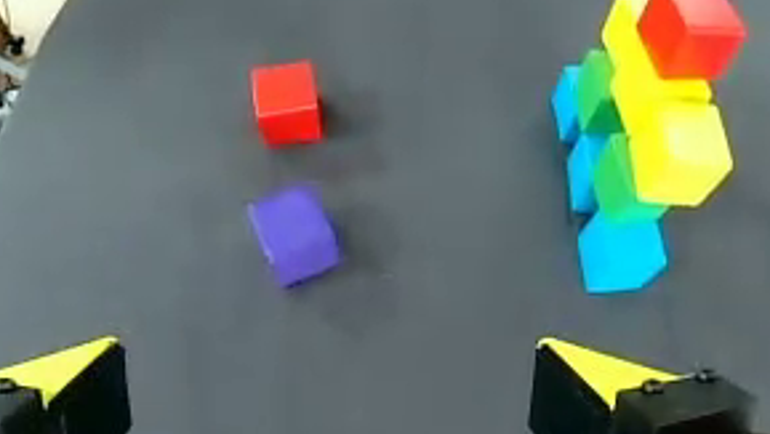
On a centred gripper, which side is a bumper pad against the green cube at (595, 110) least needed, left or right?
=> left
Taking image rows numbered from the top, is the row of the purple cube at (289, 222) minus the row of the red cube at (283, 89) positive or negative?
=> positive
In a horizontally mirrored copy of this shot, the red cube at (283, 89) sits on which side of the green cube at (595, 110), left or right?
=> right
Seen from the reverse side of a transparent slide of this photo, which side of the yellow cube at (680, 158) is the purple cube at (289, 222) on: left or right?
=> right
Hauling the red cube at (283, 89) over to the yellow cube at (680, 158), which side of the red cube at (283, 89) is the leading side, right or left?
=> right
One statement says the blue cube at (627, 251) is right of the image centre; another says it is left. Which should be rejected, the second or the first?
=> the second
